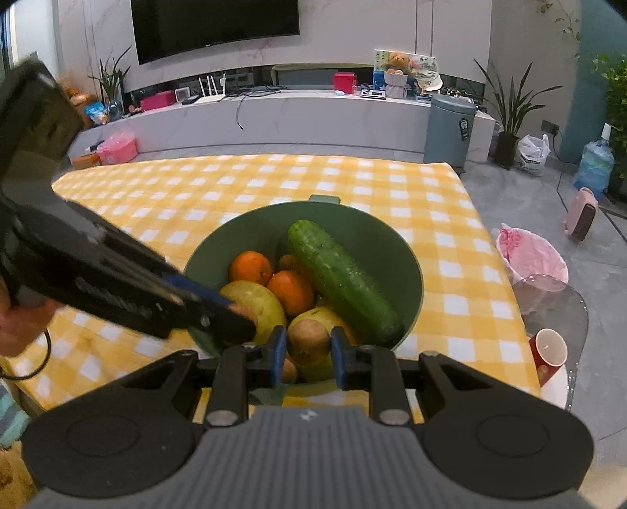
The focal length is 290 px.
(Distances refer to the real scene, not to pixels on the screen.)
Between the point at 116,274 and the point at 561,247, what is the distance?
1.47 m

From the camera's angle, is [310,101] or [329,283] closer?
[329,283]

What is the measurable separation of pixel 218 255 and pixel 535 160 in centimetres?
196.8

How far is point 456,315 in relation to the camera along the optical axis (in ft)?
0.90

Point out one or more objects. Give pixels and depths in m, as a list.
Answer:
- red cup [548,350]: 0.370 m
- green bowl [392,250]: 0.251 m
- pink-lined bin [529,254]: 0.656 m
- cucumber [341,280]: 0.208 m
- tablecloth [274,183]: 0.486 m

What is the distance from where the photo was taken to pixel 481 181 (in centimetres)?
134.2

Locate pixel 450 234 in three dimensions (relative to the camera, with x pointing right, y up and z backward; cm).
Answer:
(19.2, 4.3, -37.2)

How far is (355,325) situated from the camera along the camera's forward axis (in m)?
0.20

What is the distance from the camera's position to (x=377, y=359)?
0.303ft

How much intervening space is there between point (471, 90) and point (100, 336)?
6.856 feet

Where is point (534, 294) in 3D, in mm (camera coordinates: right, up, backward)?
(472, -62, -486)

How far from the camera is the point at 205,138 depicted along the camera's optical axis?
1.72 m

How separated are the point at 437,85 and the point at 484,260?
5.199 ft

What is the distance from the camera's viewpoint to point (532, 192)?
1283 mm

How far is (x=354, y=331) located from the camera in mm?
202

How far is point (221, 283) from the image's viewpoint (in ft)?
0.91

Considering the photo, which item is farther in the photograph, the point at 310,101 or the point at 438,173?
the point at 310,101
